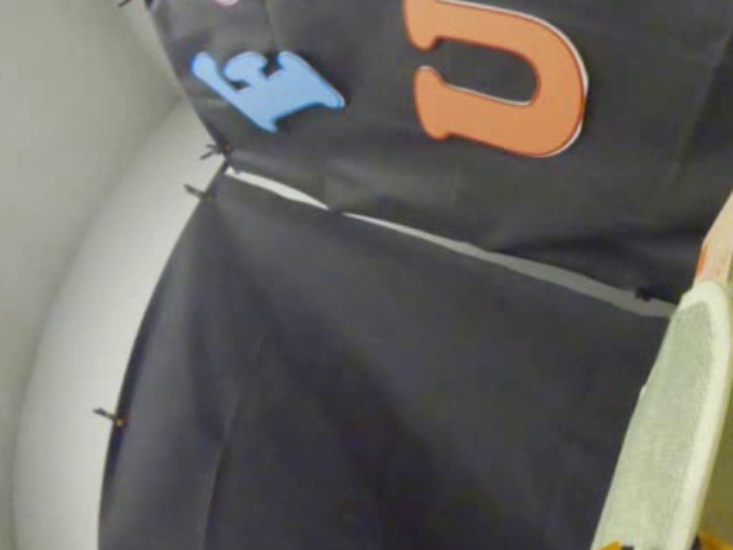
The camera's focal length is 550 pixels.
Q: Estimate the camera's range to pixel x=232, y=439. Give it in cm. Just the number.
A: 117.8
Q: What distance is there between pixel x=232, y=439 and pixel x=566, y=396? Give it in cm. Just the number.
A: 76.0
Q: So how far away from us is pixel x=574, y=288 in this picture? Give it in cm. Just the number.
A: 91.6
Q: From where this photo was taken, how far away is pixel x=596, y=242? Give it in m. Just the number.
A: 0.856
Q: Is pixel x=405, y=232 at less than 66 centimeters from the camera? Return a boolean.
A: false
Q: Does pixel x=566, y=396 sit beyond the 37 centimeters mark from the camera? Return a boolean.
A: true
